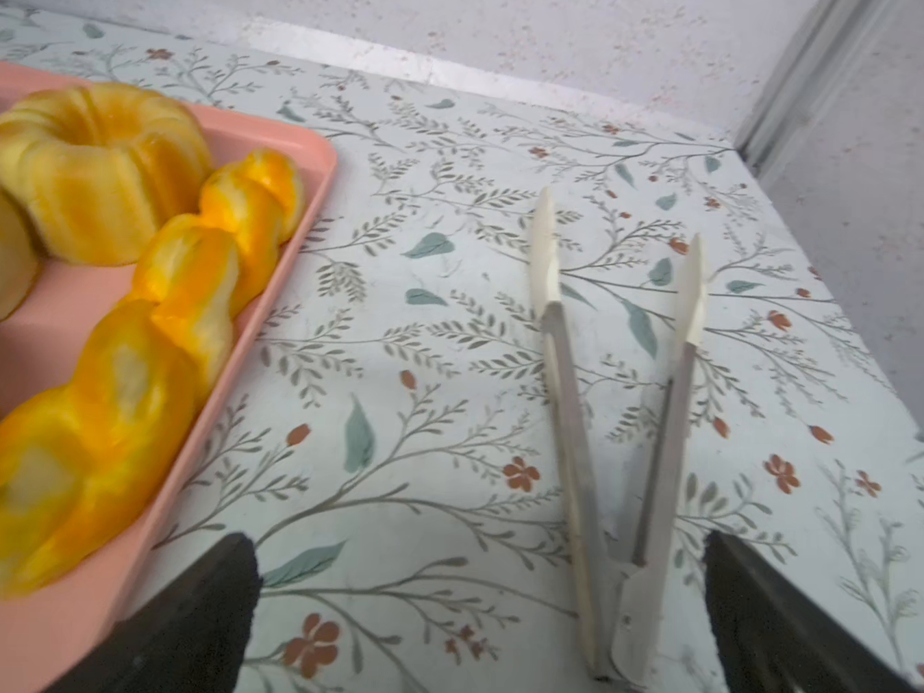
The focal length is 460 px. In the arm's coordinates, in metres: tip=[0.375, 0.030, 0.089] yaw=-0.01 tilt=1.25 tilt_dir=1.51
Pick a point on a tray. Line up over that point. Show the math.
Tray: pixel (311, 155)
Where the gripper would land: (441, 644)
Offset right in the picture ~ -0.099 m
Offset up in the picture ~ 0.242 m
Picture right, in the arm's axes = (cos(yaw), sin(yaw)) = (cos(-0.01), sin(-0.01)) = (1.000, -0.010)
Picture up, in the arm's axes = (-sin(yaw), cos(yaw)) = (0.010, 1.000)
Move = offset right * picture right + offset up * picture up = -0.099 * (1.000, -0.010) + 0.242 * (0.010, 1.000) = (-0.097, 0.243) m
New position = tip + move = (0.375, 0.030) + (-0.097, 0.243) = (0.278, 0.273) m
Length of the move = sqrt((-0.097)**2 + 0.243**2) = 0.262 m
Already lined up (within 0.02 m)? 0.262 >= 0.02, so no
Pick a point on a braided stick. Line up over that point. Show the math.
Braided stick: pixel (117, 424)
Where the gripper would land: (441, 644)
Offset right in the picture ~ -0.109 m
Offset up in the picture ~ 0.046 m
Picture right, in the arm's axes = (cos(yaw), sin(yaw)) = (cos(-0.01), sin(-0.01)) = (1.000, -0.010)
Picture up, in the arm's axes = (-sin(yaw), cos(yaw)) = (0.010, 1.000)
Move = offset right * picture right + offset up * picture up = -0.109 * (1.000, -0.010) + 0.046 * (0.010, 1.000) = (-0.109, 0.047) m
New position = tip + move = (0.375, 0.030) + (-0.109, 0.047) = (0.266, 0.077) m
Length of the move = sqrt((-0.109)**2 + 0.047**2) = 0.119 m
Already lined up (within 0.02 m)? 0.119 >= 0.02, so no
